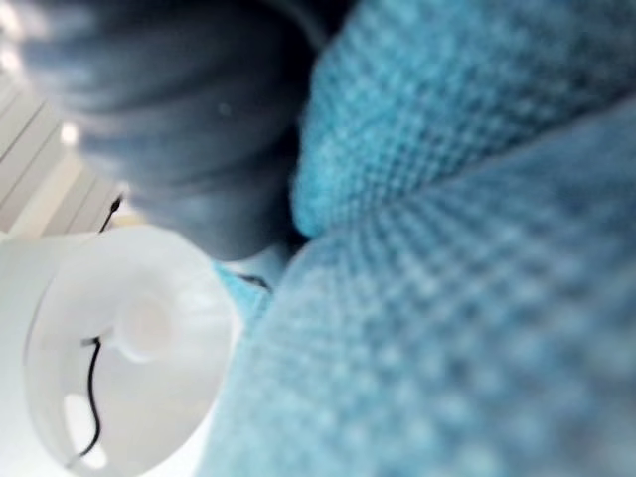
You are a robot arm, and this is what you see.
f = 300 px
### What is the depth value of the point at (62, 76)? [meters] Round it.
0.05

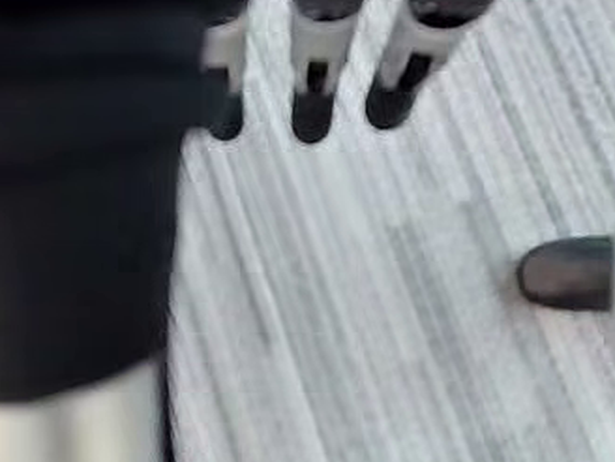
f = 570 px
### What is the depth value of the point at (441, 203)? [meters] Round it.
0.59

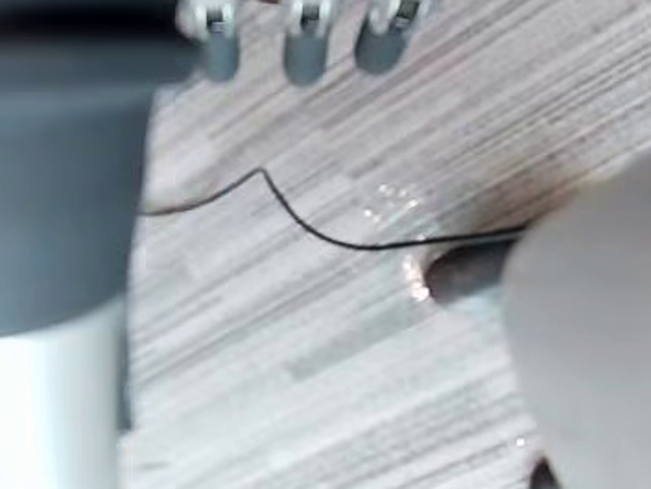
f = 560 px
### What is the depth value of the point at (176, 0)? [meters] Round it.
0.06

